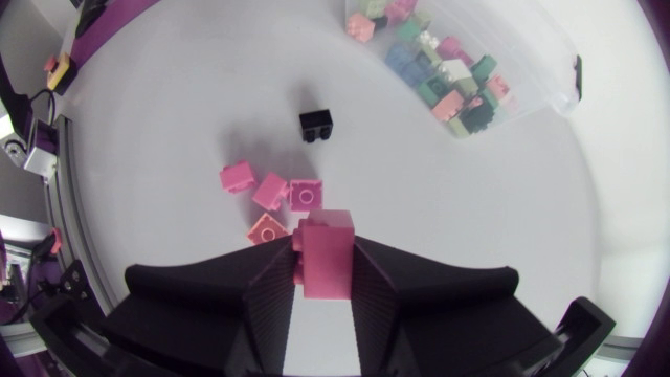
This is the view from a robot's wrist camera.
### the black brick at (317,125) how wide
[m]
I'd put it at 0.031 m.

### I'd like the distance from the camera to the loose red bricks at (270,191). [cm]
Looks like 21.5 cm.

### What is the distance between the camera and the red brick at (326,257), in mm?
Looks like 88 mm.

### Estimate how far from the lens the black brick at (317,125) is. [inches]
9.2 in from the camera.

